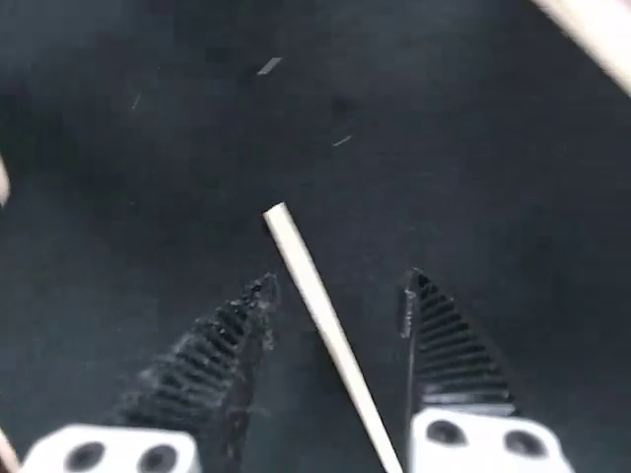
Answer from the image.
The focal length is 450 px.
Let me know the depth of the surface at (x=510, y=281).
7.4 inches

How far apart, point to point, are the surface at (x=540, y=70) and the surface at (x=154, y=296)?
6.9 inches

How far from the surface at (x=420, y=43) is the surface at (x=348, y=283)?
3.8 inches

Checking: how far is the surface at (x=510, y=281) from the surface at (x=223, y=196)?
4.8 inches

